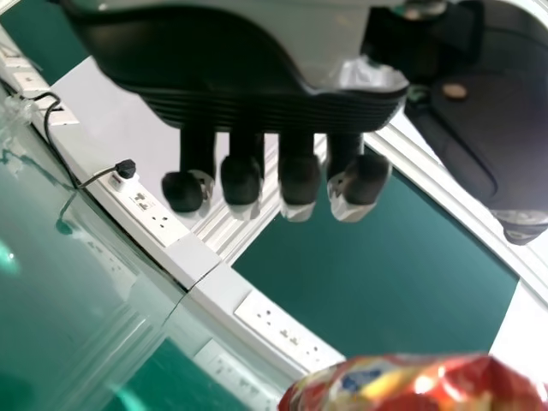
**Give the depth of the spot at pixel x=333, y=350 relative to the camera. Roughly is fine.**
66 centimeters

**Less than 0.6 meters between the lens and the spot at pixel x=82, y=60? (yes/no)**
no

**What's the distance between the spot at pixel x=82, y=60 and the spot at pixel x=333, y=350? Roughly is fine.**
91 centimeters

